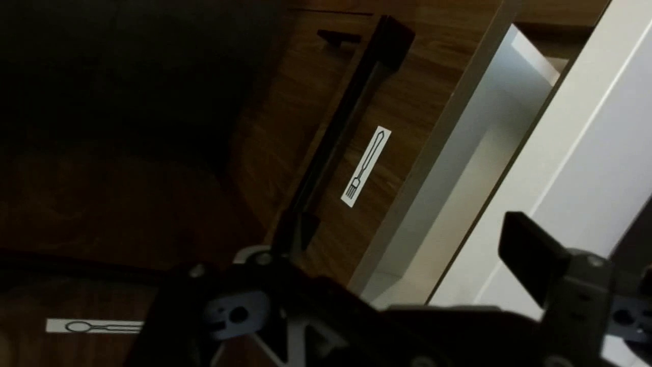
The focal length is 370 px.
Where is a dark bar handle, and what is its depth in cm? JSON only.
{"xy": [392, 37], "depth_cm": 33.2}
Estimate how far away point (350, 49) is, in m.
0.61
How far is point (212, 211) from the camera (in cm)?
60.4
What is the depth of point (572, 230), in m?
0.34
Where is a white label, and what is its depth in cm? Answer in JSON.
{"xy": [381, 135], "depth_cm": 32.0}
